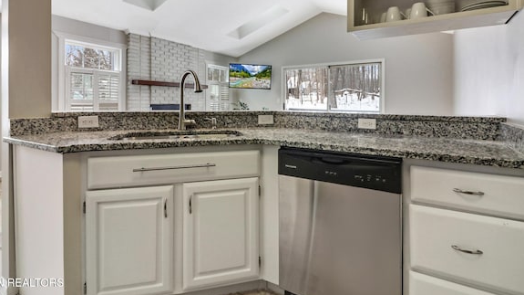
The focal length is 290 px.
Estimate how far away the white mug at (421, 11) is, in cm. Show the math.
Edges: (407, 17), (433, 13)
Real size ≈ 13.8 cm
Size in the image = √((433 − 407)² + (17 − 13)²) = 26 px
Distance = focal length × real size ÷ size in the image = 290 × 13.8 ÷ 26 = 153.9 cm
